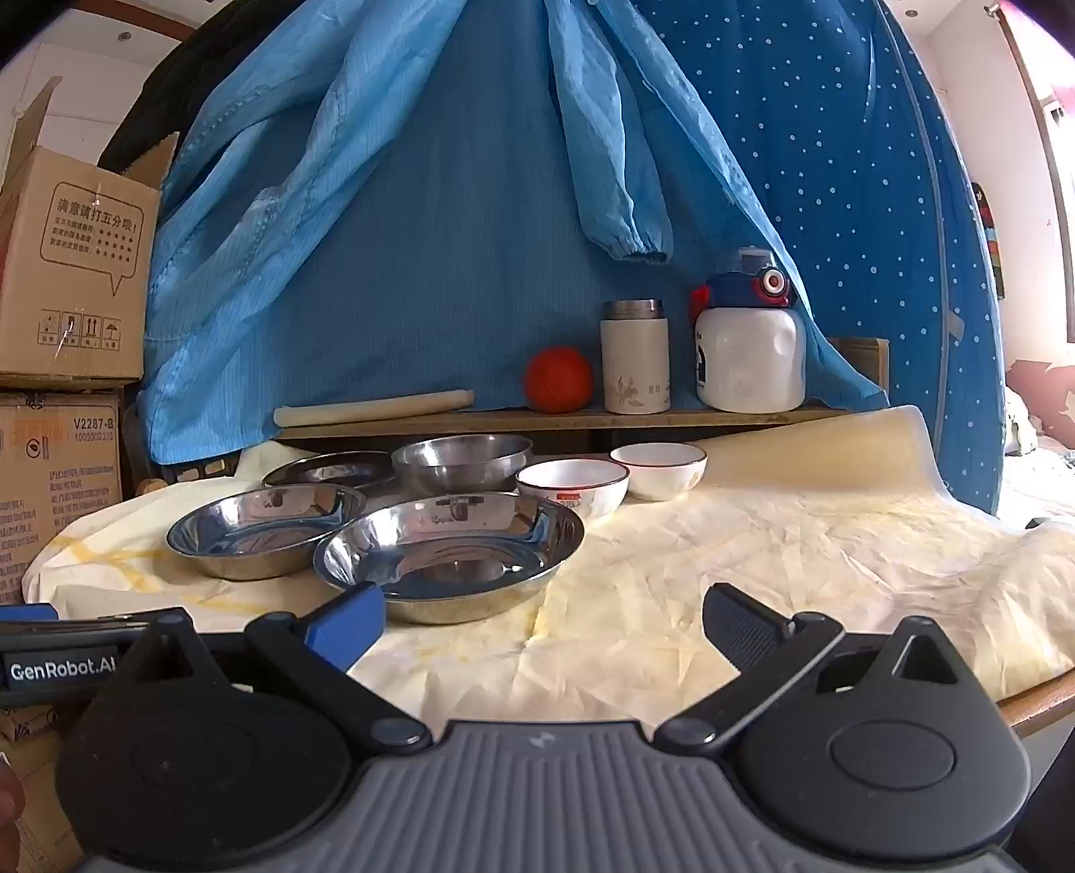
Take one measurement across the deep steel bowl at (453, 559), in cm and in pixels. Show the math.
Physical span ~ 14.5 cm
Edges: (319, 575), (579, 544)
Span in pixels = sqrt((579 - 319)**2 + (575 - 544)**2) = 262 px
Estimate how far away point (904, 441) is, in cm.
37.1
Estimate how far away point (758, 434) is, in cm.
44.5
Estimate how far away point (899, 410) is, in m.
0.377
